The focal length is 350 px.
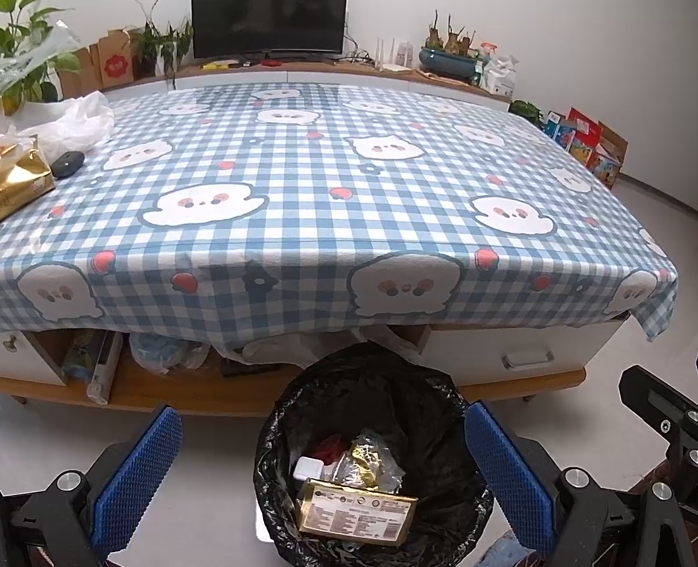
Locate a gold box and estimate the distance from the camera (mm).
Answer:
(357,517), 393 mm

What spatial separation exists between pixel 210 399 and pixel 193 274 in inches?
11.51

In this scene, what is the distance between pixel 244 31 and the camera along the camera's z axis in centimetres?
132.8

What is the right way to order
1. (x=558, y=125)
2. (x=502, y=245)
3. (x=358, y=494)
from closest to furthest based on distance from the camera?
1. (x=502, y=245)
2. (x=358, y=494)
3. (x=558, y=125)

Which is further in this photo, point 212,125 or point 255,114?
point 255,114

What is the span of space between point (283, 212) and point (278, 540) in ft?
1.06

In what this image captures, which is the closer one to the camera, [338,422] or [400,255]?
[400,255]

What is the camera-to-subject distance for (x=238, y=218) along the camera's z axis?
1.002ft

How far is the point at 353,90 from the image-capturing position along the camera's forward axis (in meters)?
0.69

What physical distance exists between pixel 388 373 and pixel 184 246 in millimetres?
290

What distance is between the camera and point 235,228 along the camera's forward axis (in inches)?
11.59

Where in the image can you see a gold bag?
(0, 194)

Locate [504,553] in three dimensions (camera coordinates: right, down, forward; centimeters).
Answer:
(28.5, 45.6, 43.7)

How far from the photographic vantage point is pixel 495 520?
0.53 metres

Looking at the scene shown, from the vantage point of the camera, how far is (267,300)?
0.31m

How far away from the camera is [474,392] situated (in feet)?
1.80

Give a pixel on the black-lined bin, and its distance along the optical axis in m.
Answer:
(440, 566), 0.268 m

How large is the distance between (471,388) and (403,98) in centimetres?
59.3

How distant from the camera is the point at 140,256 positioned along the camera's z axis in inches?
10.21

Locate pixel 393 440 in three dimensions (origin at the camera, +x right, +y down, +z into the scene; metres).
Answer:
(0.075, 0.247, 0.523)
